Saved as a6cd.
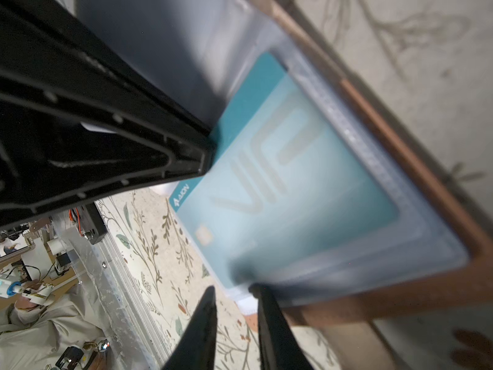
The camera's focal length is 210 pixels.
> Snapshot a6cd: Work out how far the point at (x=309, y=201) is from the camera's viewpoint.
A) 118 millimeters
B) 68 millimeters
B
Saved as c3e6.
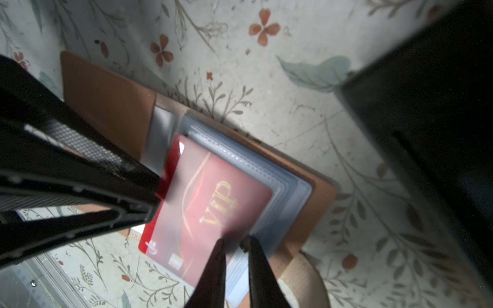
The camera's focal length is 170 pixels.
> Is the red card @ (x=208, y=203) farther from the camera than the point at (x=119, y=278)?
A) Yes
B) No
B
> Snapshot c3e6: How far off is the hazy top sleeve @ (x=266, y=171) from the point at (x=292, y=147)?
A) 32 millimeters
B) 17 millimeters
B
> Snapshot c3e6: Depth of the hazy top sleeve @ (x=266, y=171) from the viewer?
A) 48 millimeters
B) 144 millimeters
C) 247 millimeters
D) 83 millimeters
D
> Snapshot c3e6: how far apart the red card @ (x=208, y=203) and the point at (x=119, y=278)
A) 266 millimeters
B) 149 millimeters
B
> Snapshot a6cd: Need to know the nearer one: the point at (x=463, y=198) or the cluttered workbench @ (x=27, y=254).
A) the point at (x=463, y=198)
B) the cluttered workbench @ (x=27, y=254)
A
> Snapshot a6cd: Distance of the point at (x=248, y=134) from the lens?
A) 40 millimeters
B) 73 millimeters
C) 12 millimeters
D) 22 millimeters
B
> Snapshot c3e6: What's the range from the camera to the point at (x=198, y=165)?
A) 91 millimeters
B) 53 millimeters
A
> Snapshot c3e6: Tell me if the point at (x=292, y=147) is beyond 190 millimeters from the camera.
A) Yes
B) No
B
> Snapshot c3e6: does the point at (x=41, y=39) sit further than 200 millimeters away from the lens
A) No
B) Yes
A
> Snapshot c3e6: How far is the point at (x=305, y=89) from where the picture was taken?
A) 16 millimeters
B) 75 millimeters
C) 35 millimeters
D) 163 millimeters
B
